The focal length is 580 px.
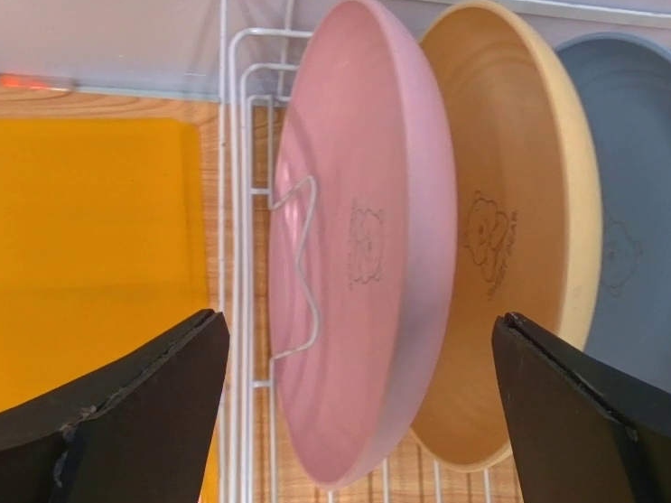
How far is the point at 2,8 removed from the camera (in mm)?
291

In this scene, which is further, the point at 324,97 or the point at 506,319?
the point at 324,97

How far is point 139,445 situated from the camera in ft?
0.311

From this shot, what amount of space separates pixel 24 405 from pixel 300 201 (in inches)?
8.19

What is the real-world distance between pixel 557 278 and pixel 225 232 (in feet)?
0.707

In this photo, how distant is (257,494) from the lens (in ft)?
1.044

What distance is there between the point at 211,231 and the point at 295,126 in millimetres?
87

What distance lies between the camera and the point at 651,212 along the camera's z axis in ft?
0.774

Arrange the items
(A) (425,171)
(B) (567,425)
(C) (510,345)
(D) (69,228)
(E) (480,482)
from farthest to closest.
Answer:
(E) (480,482) > (D) (69,228) > (A) (425,171) > (C) (510,345) > (B) (567,425)

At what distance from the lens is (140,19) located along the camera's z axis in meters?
0.301

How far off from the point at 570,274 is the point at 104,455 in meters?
0.132

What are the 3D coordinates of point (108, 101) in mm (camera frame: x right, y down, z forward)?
(-131, -87, 342)

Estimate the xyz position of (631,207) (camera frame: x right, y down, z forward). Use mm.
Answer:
(129, -19, 248)

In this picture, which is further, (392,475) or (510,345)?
(392,475)

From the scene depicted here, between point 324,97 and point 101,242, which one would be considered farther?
point 101,242

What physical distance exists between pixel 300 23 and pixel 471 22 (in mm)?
116

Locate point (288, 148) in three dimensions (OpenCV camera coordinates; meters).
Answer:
(-0.024, -0.053, 0.301)

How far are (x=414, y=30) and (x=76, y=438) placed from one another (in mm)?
290

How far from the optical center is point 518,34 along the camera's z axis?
0.629 feet

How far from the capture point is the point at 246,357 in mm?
327

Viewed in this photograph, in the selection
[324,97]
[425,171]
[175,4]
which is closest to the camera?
[425,171]

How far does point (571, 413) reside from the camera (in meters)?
0.091

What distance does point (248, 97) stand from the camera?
0.355 metres
